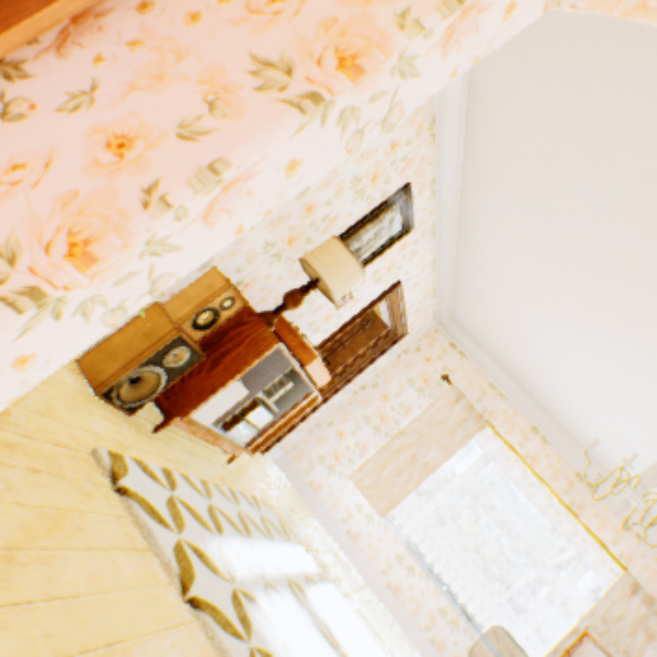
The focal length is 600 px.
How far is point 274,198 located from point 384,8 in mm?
605

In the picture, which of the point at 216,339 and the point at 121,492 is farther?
the point at 216,339

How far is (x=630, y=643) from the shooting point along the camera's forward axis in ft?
22.2

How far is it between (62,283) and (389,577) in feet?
23.2

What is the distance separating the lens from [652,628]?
6.77 meters

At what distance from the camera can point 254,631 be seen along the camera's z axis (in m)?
2.85

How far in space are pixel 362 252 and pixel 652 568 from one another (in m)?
5.48

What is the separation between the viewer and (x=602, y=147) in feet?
11.3

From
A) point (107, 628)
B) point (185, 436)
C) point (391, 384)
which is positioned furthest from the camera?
point (391, 384)

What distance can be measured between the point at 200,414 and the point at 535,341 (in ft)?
12.9

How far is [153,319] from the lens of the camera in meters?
3.66

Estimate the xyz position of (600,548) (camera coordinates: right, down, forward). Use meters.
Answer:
(3.44, 2.75, 7.25)

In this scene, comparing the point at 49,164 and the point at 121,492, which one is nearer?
the point at 49,164

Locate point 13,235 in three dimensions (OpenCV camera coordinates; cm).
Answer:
(-74, -23, 152)

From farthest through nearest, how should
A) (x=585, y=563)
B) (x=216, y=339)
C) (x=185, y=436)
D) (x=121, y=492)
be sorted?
(x=585, y=563) > (x=185, y=436) > (x=216, y=339) > (x=121, y=492)

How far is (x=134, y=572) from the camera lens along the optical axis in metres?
2.35

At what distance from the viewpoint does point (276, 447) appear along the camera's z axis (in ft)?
26.4

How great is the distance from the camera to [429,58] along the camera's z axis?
5.44ft

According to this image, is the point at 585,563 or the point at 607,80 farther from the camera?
the point at 585,563

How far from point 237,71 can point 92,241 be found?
583mm

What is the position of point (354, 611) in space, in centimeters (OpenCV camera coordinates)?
(27, 255, 553)

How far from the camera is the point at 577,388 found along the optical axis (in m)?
6.34

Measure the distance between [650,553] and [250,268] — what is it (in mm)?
6218
